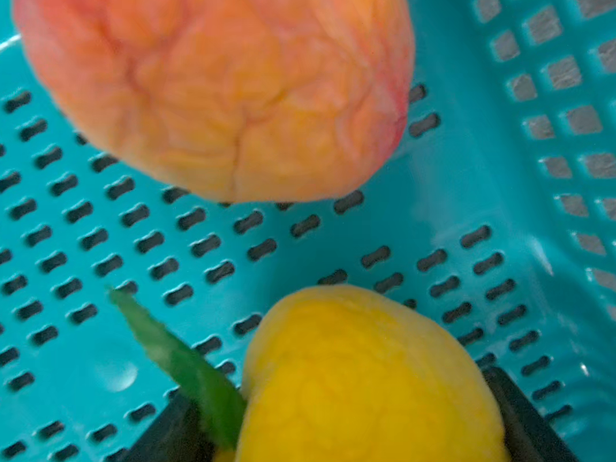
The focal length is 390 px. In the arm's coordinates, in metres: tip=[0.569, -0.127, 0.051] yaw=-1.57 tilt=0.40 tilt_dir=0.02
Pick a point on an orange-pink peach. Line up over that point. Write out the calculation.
Orange-pink peach: at (212, 30)
Spot straight below the gripper: (347, 348)
Error right in the picture ≈ -0.018 m
Error up in the picture ≈ 0.073 m
Picture right, in the arm's axes = (cos(yaw), sin(yaw)) = (cos(-1.57), sin(-1.57)) = (0.001, -1.000)
Picture up, in the arm's axes = (-sin(yaw), cos(yaw)) = (1.000, 0.001)
Move = error right × picture right + error up × picture up = -0.018 × (0.001, -1.000) + 0.073 × (1.000, 0.001) = (0.073, 0.018) m
Goal = tip + move = (0.569, -0.127) + (0.073, 0.018) = (0.642, -0.109) m
Length of the move = √(0.073² + 0.018²) = 0.075 m
Already lined up (within 0.02 m)? 0.075 ≥ 0.02, so no
